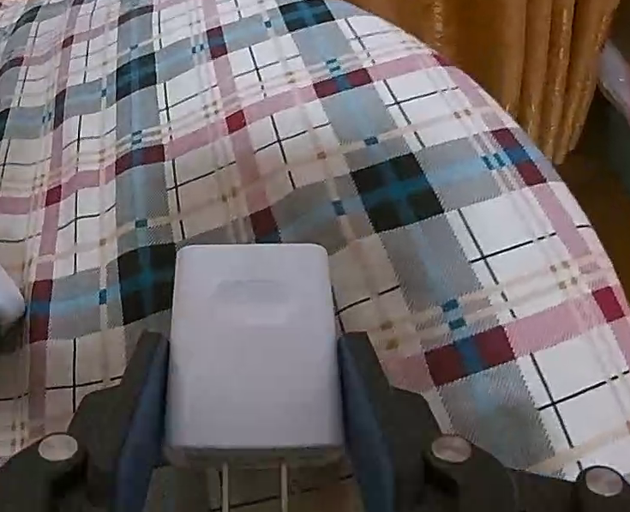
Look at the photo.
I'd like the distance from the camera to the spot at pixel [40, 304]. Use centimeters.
16 cm.
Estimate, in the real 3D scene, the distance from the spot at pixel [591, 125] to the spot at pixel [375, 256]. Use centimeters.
84 cm.
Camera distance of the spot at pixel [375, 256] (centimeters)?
14 cm.
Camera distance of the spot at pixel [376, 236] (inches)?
6 in.
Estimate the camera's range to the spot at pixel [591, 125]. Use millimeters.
808 mm.
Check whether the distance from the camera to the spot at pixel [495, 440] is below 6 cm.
No.
